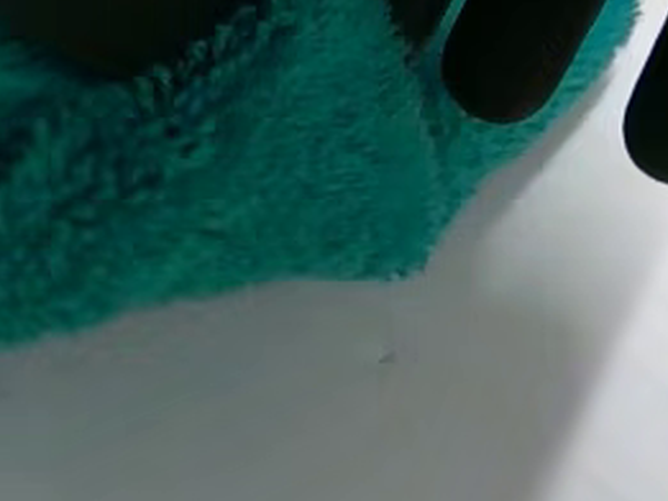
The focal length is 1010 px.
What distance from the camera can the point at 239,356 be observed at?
0.471 feet

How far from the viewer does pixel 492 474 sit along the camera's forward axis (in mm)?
148

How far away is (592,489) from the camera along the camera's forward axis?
0.15 meters

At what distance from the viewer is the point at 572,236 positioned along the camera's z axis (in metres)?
0.20

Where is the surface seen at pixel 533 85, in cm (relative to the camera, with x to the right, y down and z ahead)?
(2.9, -2.4, 14.6)

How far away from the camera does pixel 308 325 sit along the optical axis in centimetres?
15.3

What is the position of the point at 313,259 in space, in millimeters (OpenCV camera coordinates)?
(-3, 1, 155)

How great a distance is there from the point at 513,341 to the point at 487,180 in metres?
0.04

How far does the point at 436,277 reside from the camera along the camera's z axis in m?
0.17

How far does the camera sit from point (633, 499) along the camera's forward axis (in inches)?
6.17

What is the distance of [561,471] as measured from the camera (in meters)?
0.15

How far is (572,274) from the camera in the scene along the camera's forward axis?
0.19 meters

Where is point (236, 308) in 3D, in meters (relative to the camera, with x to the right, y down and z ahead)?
(-0.014, 0.008, 0.149)
